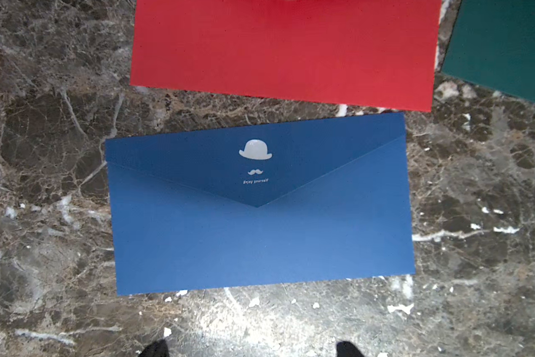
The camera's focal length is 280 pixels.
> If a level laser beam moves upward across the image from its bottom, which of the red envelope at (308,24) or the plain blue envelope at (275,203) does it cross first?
the plain blue envelope
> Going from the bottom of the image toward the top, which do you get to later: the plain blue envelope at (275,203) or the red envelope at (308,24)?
the red envelope
